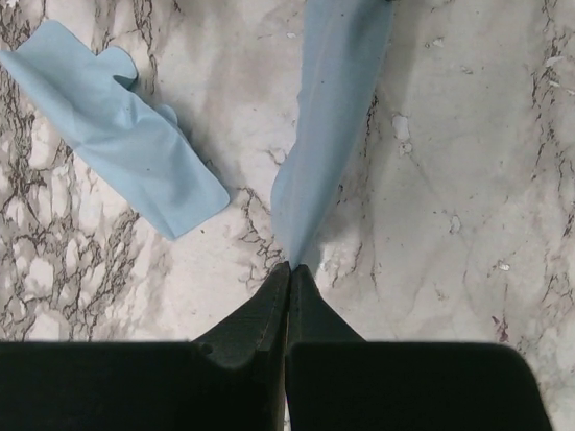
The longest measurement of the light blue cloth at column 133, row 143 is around 15.3 centimetres.
